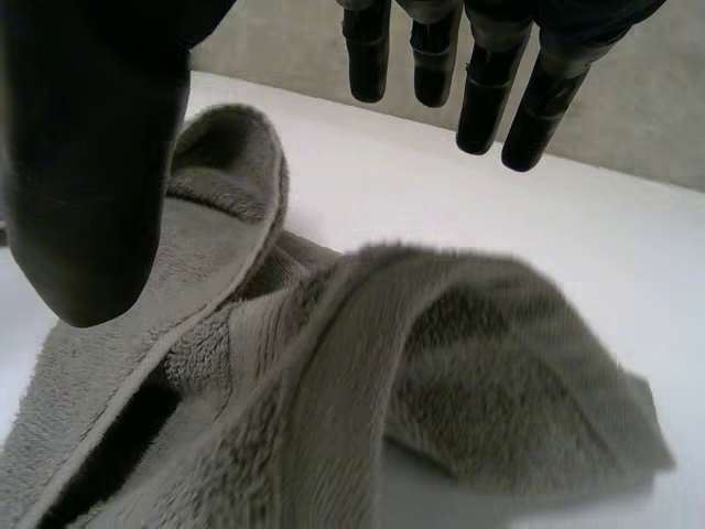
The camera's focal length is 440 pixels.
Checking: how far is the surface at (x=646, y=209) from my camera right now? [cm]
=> 52 centimeters
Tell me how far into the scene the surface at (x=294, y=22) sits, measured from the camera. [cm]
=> 80 centimeters
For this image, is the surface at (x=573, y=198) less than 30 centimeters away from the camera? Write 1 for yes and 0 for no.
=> 0
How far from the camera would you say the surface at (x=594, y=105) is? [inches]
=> 25 inches
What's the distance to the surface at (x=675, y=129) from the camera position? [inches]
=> 23 inches
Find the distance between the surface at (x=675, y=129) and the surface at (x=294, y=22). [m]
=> 0.64 meters
